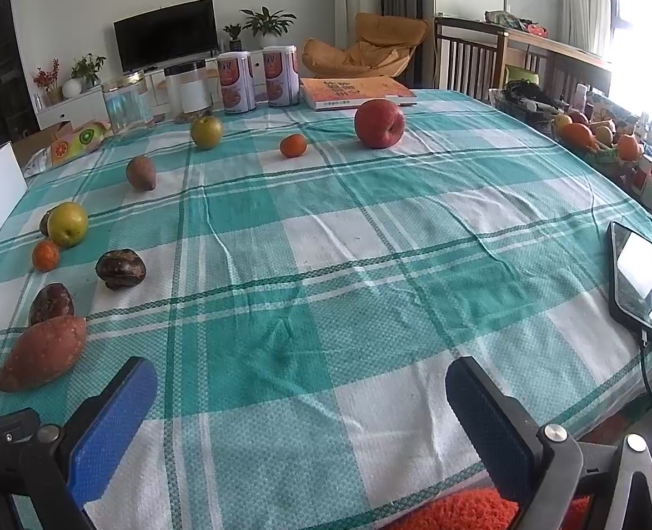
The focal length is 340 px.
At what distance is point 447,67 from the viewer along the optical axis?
2039 mm

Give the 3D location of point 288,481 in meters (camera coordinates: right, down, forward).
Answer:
(-0.017, 0.108, 0.145)

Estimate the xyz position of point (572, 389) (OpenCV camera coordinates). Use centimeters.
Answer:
(16.4, 8.1, 17.0)

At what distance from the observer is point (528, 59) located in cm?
207.6

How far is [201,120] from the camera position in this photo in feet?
1.439

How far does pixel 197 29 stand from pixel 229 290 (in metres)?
2.915

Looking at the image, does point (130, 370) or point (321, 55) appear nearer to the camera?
point (130, 370)

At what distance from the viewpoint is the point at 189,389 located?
183 mm

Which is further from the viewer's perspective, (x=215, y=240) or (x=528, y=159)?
(x=528, y=159)

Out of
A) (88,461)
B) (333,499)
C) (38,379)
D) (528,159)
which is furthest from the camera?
(528,159)

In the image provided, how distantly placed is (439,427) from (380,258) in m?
0.142

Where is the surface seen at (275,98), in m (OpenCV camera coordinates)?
(-0.093, -0.317, 0.593)

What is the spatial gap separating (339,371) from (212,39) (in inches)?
117.55

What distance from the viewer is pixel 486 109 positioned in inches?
24.01

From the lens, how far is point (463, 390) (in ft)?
0.326

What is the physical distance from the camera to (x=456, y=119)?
0.542 metres

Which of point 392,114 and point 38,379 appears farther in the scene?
point 392,114

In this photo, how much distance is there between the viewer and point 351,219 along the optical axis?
1.024 feet

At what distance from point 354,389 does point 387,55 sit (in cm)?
199.9

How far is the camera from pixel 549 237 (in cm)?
28.7

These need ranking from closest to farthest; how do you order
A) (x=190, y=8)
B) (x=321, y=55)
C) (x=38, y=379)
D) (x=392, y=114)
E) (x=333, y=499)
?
(x=333, y=499) < (x=38, y=379) < (x=392, y=114) < (x=321, y=55) < (x=190, y=8)

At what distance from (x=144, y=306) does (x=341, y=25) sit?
2.914 m

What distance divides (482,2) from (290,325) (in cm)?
294.1
